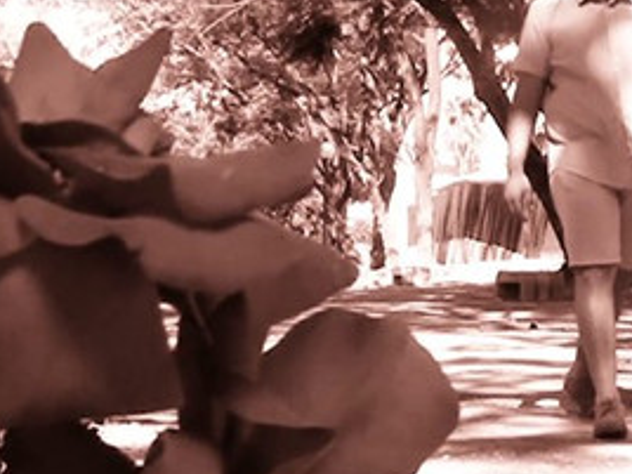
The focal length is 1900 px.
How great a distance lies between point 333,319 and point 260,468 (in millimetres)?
51

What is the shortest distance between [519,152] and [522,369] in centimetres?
369

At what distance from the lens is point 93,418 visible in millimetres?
413

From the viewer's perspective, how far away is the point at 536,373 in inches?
404

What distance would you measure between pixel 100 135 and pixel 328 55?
2249 cm

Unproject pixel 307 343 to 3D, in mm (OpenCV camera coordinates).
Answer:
(-2, 26, 472)

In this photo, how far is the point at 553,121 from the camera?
7.07 meters

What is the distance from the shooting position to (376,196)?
125 ft

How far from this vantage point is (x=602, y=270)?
7028 millimetres

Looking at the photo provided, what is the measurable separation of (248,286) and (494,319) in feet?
51.6

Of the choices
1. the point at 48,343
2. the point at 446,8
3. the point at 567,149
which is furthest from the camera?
the point at 446,8

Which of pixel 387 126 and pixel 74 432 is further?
pixel 387 126

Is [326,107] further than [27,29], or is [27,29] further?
[326,107]

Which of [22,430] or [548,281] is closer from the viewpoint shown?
[22,430]

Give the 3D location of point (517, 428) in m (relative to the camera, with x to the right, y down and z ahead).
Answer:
(0.81, 0.76, 7.58)

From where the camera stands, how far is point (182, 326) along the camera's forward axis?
0.43 meters

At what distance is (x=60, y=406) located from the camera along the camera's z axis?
0.40m

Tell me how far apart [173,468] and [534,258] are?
1745 inches

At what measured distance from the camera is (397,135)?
39.3m

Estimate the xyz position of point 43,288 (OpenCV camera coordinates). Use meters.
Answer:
(-0.06, 0.01, 0.41)

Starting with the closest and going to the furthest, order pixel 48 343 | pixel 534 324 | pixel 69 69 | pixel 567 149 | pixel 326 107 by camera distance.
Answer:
pixel 48 343 < pixel 69 69 < pixel 567 149 < pixel 534 324 < pixel 326 107

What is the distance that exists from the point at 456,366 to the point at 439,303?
870 cm

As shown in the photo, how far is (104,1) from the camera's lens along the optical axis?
38625mm
